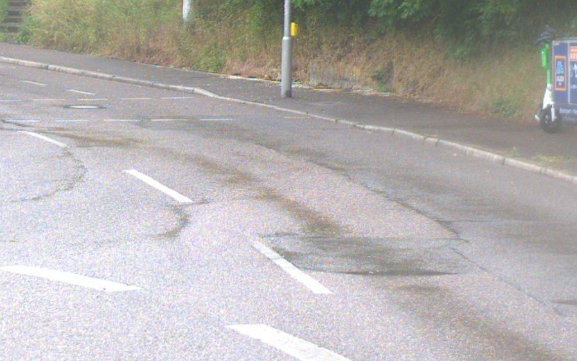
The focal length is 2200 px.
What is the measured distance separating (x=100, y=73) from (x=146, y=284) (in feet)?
85.5

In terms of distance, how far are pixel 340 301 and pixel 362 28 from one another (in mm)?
24252

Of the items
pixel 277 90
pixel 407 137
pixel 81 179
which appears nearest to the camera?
pixel 81 179

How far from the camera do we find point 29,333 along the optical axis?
37.1 feet

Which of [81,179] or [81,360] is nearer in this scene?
[81,360]

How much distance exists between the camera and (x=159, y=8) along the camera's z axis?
4337 centimetres

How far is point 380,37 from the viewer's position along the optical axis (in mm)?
35884

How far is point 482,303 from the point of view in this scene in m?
12.8

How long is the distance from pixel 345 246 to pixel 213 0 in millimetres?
26816

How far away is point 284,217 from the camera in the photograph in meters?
17.4

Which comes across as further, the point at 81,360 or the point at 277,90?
the point at 277,90

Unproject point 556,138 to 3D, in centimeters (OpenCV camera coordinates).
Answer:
(311, -48, 2557)

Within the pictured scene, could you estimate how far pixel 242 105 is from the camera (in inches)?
1281

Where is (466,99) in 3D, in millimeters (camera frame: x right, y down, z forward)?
(2607, -1184, 32335)

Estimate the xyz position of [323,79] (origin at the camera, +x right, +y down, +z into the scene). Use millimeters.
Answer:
(589, -1669, 36713)

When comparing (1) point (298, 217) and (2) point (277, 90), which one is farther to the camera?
(2) point (277, 90)

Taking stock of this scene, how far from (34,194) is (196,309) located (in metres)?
7.23

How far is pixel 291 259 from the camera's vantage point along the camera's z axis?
1482 centimetres

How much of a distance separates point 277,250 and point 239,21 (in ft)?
86.1

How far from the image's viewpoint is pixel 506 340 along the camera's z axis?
1152 centimetres

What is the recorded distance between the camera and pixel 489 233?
16.6 metres

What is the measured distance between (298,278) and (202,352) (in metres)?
3.10

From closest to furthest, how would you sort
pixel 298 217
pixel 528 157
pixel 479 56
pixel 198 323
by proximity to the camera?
1. pixel 198 323
2. pixel 298 217
3. pixel 528 157
4. pixel 479 56
